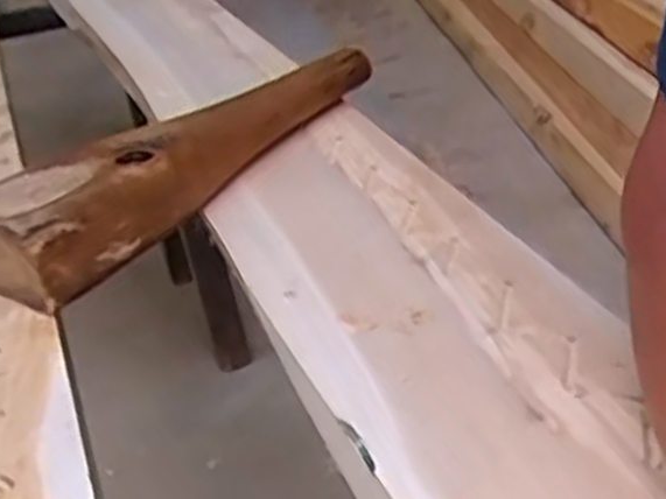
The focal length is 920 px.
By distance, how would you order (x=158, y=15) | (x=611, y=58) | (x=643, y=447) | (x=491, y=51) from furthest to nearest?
(x=491, y=51) > (x=611, y=58) > (x=158, y=15) > (x=643, y=447)

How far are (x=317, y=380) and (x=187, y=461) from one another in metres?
0.86

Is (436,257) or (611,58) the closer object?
(436,257)

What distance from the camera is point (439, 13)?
104.23 inches

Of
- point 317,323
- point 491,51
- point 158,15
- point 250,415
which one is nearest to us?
point 317,323

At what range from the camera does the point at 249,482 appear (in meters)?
1.14

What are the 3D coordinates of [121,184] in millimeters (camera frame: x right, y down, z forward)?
(-100, -31, 440)

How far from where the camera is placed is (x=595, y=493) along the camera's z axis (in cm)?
30.8

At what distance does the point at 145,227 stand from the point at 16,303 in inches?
2.69

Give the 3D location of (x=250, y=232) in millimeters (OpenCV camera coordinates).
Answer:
(-41, -8, 464)

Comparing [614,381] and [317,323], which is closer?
[614,381]

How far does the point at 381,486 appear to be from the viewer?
0.33 m

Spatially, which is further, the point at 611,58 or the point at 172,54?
the point at 611,58

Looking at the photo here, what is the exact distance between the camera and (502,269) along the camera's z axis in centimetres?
42.2

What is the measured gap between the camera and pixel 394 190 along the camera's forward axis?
0.49m

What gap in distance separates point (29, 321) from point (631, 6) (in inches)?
61.32

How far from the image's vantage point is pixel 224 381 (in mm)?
1303

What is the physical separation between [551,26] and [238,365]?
1.04 meters

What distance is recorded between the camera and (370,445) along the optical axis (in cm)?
33.8

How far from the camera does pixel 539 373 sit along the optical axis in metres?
0.36

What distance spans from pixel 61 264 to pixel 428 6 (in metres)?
2.49

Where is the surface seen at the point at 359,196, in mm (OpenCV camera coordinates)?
(14, -29, 497)

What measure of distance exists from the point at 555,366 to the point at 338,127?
0.829 ft
